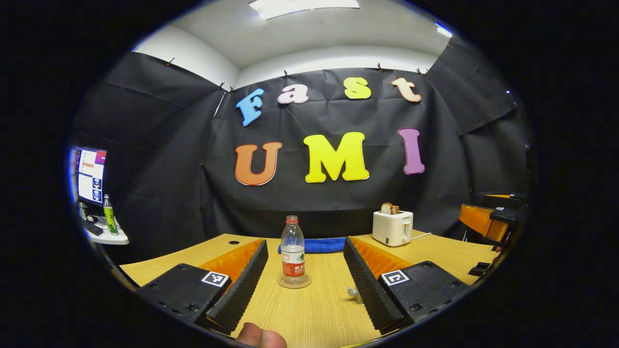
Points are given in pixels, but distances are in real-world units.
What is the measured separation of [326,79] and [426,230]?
129.3 cm

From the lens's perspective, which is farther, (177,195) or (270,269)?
(177,195)

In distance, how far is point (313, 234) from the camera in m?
0.751

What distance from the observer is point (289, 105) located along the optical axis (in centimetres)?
91.5

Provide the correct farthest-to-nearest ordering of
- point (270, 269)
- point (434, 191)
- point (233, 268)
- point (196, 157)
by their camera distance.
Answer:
point (196, 157), point (434, 191), point (270, 269), point (233, 268)

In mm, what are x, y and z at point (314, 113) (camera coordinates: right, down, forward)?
(34, -447, 872)

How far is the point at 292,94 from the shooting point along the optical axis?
0.942 meters

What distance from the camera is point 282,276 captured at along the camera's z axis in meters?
0.346

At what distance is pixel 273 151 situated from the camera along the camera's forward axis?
83.1 cm

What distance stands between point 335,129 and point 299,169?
33.4 cm

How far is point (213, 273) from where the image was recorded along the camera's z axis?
6.3cm

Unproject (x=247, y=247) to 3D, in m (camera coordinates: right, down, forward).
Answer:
(-0.055, 0.071, 0.119)

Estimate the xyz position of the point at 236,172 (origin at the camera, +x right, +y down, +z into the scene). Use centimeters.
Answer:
(-41.7, -3.1, 82.8)

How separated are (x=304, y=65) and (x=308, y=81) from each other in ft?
1.954

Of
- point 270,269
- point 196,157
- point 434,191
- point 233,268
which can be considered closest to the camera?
point 233,268

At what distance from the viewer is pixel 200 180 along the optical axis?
2.748ft

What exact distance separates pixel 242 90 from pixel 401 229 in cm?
155.9

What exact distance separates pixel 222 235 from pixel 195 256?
13.41 inches

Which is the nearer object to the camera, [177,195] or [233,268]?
[233,268]

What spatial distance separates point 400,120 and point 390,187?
0.487 meters

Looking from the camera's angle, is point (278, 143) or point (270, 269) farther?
point (278, 143)

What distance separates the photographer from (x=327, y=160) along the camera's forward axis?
790 mm

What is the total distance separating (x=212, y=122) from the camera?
972mm
